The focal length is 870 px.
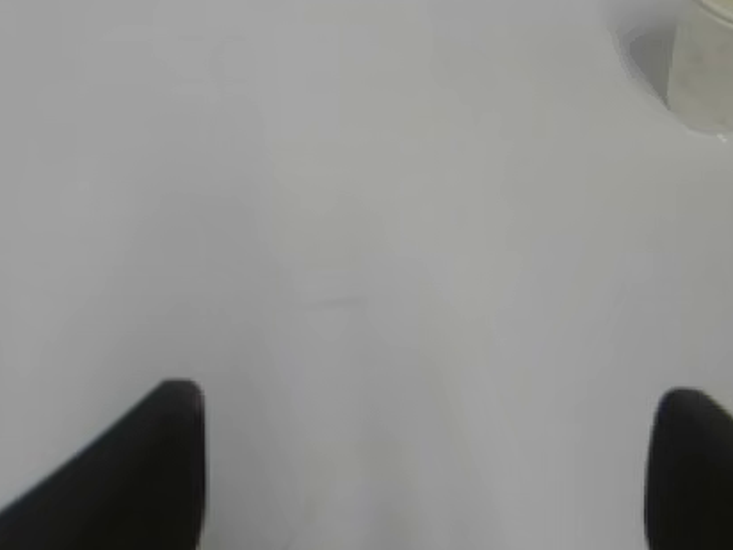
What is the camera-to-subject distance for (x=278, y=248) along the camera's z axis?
0.403m

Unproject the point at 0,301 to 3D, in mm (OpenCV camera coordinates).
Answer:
(-155, 10, 388)

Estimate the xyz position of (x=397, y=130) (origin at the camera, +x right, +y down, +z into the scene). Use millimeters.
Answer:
(16, -75, 448)

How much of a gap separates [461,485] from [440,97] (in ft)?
0.710

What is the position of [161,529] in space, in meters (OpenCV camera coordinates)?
(-0.024, 0.029, 0.107)

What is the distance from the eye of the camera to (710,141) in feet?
1.445

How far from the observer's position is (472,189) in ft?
1.387

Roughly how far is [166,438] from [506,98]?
1.270 feet

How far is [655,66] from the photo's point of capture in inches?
18.76

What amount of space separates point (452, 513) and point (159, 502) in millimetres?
238

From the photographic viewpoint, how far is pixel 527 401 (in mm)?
355

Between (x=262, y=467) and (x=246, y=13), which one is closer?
(x=262, y=467)

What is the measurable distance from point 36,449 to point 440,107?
0.250 metres

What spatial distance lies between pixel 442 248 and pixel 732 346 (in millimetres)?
132

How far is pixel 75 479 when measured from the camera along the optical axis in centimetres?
9.4

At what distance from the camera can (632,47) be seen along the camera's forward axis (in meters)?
0.487

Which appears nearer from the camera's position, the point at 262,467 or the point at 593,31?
the point at 262,467

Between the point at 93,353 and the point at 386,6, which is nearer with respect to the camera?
the point at 93,353

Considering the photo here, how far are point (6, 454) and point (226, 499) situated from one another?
8.6 centimetres

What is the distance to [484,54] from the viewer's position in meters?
0.485

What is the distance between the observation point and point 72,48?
1.604ft
